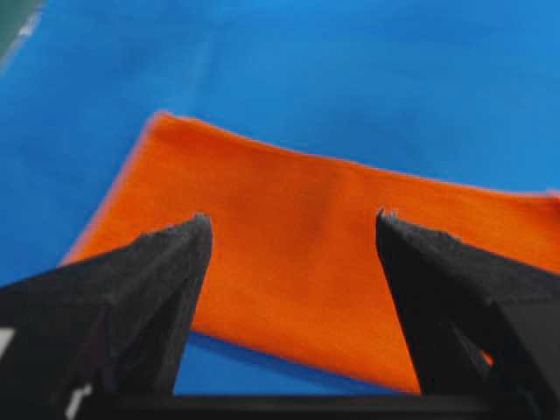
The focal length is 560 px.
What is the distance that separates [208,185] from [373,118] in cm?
13.4

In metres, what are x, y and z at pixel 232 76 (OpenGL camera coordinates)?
(-0.030, 0.104, -0.446)

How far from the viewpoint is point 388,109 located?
42.0 centimetres

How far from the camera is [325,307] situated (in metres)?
0.32

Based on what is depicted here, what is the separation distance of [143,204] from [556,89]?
324mm

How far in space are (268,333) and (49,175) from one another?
0.19m

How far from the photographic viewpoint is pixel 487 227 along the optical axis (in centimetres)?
35.3

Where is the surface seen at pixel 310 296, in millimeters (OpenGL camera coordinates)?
(23, -53, -328)

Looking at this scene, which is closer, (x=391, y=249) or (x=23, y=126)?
(x=391, y=249)

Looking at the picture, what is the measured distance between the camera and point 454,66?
446 millimetres

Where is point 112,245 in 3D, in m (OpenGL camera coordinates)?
(-0.101, -0.025, -0.355)

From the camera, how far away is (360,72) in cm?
44.6

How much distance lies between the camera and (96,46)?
1.545 feet

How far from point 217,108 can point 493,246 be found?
0.718 feet

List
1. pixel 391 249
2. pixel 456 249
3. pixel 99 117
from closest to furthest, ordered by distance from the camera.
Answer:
pixel 456 249 < pixel 391 249 < pixel 99 117

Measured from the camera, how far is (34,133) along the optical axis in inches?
16.26

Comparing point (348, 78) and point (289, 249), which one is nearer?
point (289, 249)

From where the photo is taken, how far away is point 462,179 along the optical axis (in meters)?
0.38

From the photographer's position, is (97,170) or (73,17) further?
(73,17)

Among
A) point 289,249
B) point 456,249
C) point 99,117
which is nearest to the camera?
point 456,249

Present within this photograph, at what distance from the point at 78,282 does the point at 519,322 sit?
0.218 feet

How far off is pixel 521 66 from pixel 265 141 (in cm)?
21.9

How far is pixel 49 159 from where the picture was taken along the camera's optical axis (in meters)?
0.40
